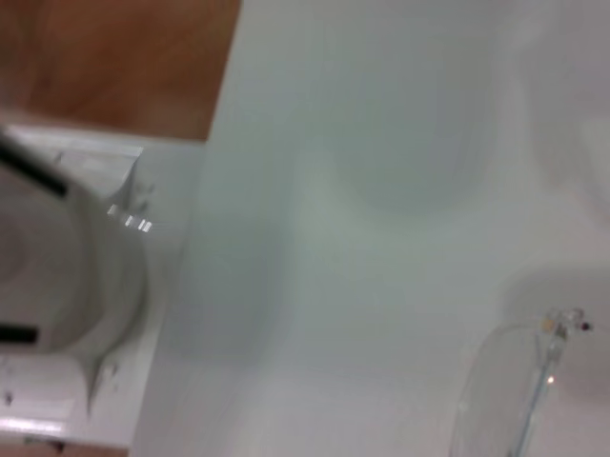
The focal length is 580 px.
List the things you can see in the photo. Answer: A pale flat surface, a clear object with a thin stem at the lower right, a whitish rounded piece of equipment at the left, and a brown area at the top left.
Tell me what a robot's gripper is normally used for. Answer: It is normally used for grasping, holding and moving objects.
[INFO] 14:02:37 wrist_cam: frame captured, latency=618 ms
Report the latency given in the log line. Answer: The latency is 618 ms.
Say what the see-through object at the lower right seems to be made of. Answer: Clear plastic or glass
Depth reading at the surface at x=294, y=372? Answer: 0.248 meters.
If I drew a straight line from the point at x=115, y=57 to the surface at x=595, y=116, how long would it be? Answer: 1.079 meters.
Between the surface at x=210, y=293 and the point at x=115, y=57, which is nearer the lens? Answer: The surface at x=210, y=293.
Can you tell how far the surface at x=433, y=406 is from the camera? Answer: 0.243 meters.
